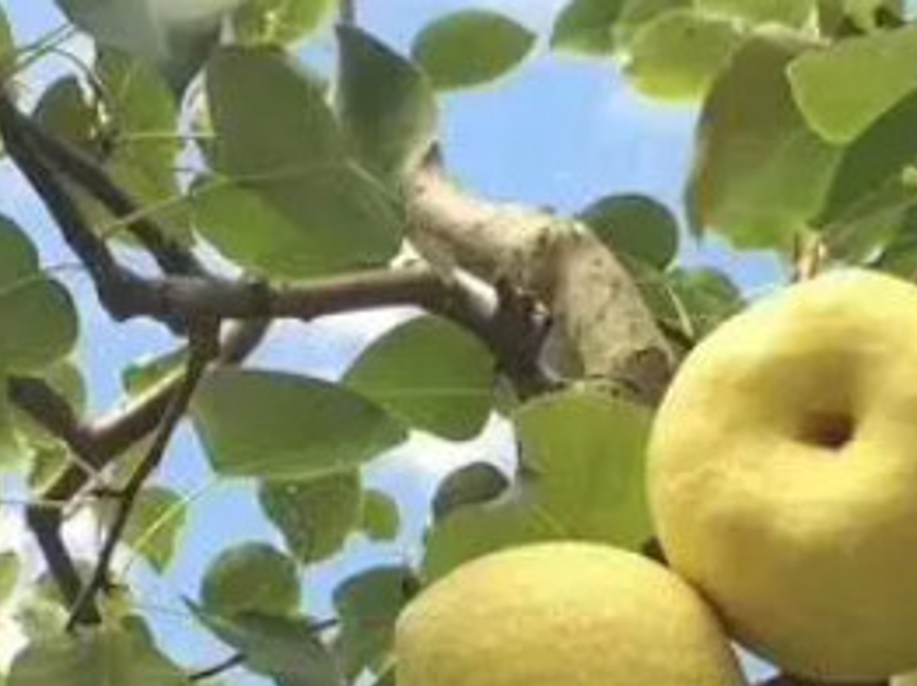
From where the camera sits, does the ripe pear at pixel [855, 474] lie nearer than the thick branch at pixel [547, 278]?
=> yes
Along the viewing direction, how far away is the point at [99, 78], in cm? Round it.
=> 114 centimeters
Determine whether the point at [820, 316] is positioned farther from the camera than the point at [246, 236].
=> no
How far is the point at [148, 145] to the thick branch at pixel [547, 278], in cm? Round it.
=> 18 centimeters
Length of the straight line joining the ripe pear at pixel [855, 474] and the point at [99, 78], in cm? Round it.
=> 35 centimeters
How far off is the point at [148, 145] from whoever took this picture, in cm? Round it.
=> 115 centimeters
